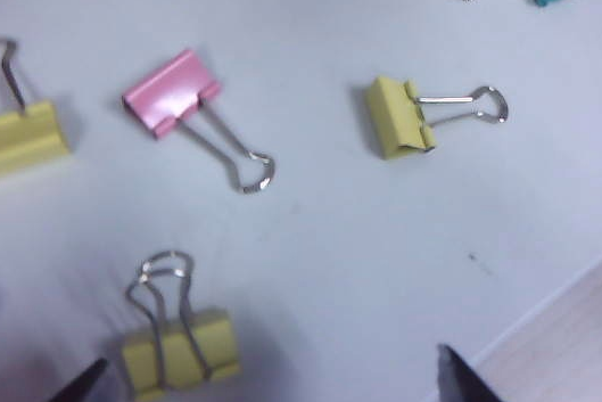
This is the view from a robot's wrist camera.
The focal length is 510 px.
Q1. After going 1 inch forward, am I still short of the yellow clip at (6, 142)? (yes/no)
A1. Yes.

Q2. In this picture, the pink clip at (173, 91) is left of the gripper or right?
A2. left

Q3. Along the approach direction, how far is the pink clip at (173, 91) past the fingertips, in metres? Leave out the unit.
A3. 0.078

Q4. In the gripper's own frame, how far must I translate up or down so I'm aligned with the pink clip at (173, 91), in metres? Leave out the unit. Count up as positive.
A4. 0.023

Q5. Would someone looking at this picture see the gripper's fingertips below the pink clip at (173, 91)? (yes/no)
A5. Yes.

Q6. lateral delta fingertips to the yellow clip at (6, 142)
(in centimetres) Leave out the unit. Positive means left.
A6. 7.6

